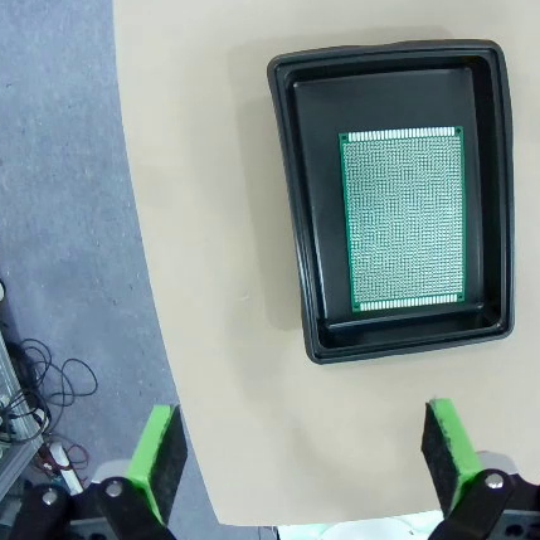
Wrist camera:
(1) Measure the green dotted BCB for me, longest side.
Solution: It comes to about 12.0 cm.
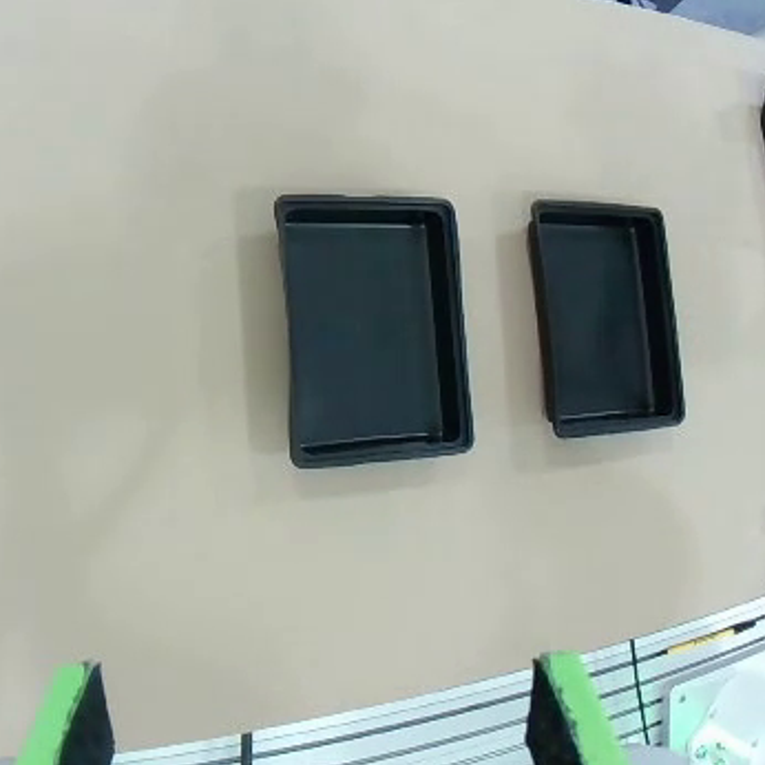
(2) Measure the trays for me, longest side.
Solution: It comes to about 19.0 cm.
